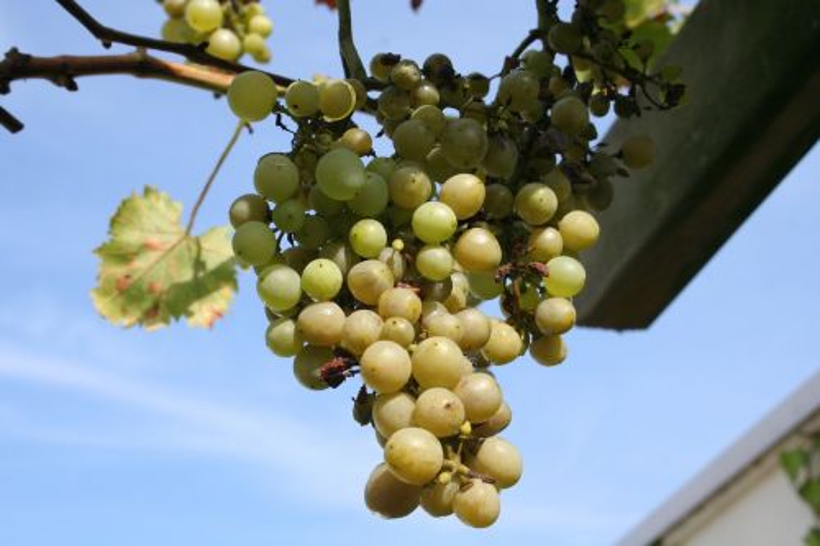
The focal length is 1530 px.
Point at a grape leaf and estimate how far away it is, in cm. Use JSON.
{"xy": [163, 268], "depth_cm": 54.7}
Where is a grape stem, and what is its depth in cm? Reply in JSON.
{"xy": [212, 177], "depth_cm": 53.5}
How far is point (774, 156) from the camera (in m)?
0.513
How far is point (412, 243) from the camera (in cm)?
39.6
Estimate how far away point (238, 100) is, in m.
0.422
